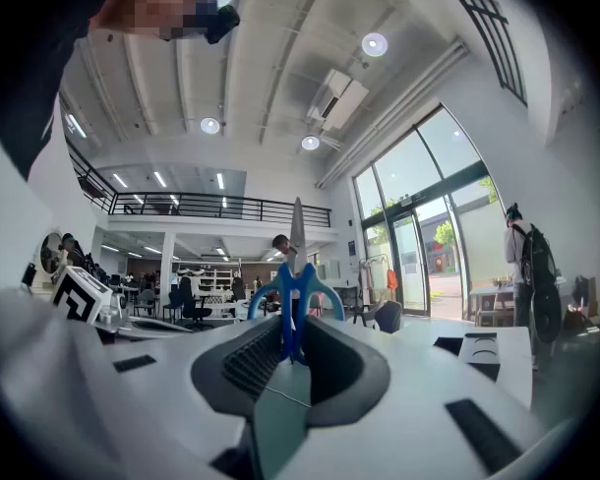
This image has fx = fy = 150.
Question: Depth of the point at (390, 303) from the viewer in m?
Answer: The depth of the point at (390, 303) is 1.31m.

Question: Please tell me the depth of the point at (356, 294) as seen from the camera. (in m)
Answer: The camera is separated from the point at (356, 294) by 4.13m.

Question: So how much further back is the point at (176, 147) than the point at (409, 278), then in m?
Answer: Relative to the camera, the point at (176, 147) is deeper than the point at (409, 278) by 1.21m.

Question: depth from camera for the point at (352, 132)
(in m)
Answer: Looking through the camera, the point at (352, 132) is about 4.32m away.

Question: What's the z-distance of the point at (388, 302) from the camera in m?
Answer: Relative to the camera, the point at (388, 302) sits at a depth of 1.37m.

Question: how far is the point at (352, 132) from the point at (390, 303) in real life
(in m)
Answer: The vector from the point at (390, 303) to the point at (352, 132) has a length of 5.37m.

